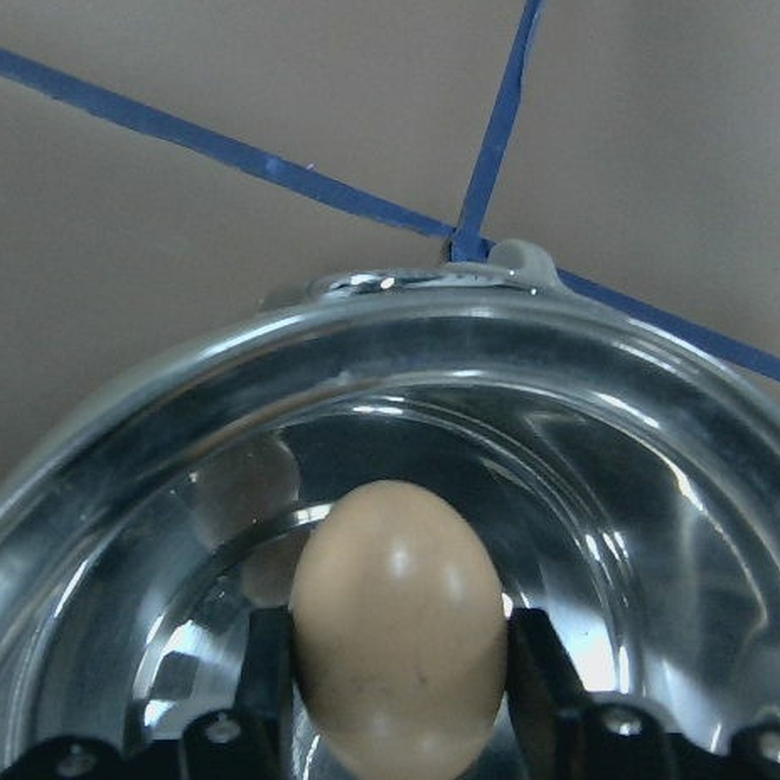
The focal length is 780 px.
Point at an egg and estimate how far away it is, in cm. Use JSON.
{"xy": [396, 603], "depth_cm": 14.8}
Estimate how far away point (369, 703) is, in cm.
14.5
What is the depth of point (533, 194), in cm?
30.8
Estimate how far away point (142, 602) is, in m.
0.216
